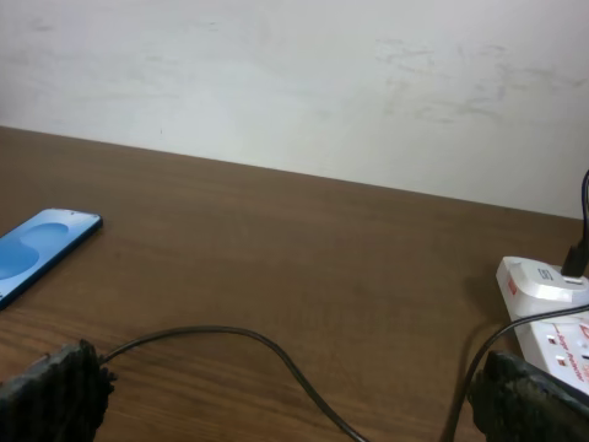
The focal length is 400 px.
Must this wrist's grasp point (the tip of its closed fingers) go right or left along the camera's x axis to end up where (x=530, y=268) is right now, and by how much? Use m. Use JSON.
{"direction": "right", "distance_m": 0.208}

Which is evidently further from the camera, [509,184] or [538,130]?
[509,184]

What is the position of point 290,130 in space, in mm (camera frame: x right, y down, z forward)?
(-6, -138, 610)

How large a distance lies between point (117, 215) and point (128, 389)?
25.9cm

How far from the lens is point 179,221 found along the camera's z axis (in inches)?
18.87

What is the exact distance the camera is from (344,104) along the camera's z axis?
0.575m

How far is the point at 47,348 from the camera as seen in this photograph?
0.988 feet

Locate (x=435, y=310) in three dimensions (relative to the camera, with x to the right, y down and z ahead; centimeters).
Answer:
(13.4, 8.5, 38.0)

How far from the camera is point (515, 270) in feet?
1.156

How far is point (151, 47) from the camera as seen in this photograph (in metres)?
0.591

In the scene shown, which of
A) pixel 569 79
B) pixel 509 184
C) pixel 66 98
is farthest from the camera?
pixel 66 98

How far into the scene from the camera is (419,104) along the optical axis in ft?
1.819

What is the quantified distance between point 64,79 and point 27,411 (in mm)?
714

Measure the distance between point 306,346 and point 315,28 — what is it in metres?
0.417

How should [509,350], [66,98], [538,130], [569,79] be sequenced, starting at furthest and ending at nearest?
1. [66,98]
2. [538,130]
3. [569,79]
4. [509,350]

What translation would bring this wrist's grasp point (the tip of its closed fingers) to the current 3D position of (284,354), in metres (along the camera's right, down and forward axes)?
(-0.008, 0.070, 0.219)

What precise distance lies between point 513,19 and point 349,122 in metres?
0.237

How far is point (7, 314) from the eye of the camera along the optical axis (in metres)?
0.326

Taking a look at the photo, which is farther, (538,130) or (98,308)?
(538,130)

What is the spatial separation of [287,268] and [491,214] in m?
0.335

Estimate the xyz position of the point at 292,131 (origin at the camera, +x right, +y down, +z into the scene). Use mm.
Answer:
(-3, -136, 611)

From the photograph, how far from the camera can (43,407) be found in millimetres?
73

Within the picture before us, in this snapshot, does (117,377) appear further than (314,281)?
No

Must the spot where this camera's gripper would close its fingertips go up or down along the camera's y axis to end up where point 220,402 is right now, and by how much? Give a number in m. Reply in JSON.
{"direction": "down", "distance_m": 0.091}

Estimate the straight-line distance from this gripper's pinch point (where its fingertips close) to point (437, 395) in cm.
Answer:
24.6

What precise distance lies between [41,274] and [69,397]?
34.5 centimetres

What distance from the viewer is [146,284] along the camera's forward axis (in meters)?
0.375
